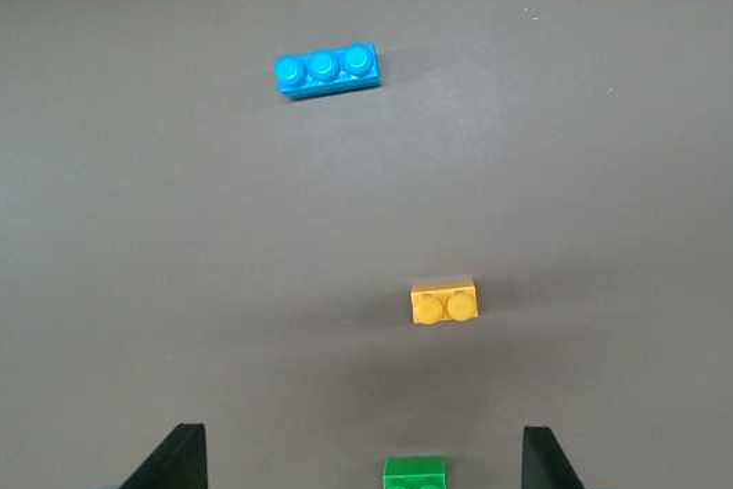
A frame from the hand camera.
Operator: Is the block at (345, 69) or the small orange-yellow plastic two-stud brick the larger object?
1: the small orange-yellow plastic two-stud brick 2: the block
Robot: 2
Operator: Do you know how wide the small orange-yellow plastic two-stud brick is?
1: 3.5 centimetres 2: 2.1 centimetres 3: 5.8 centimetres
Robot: 1
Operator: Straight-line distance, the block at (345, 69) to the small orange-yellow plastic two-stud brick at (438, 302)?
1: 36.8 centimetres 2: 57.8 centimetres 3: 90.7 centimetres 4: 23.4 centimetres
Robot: 4
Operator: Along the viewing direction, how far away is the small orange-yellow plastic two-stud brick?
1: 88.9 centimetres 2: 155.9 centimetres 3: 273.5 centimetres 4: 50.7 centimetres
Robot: 4
